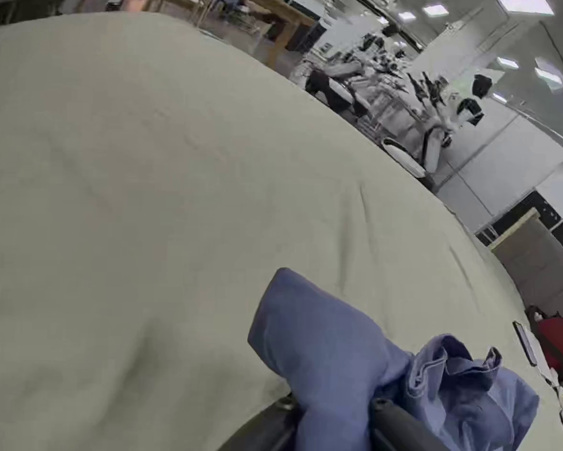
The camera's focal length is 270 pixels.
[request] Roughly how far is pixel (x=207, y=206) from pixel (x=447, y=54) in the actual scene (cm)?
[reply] 645
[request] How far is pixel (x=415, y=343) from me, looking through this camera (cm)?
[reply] 25
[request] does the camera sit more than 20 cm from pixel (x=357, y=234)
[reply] Yep.
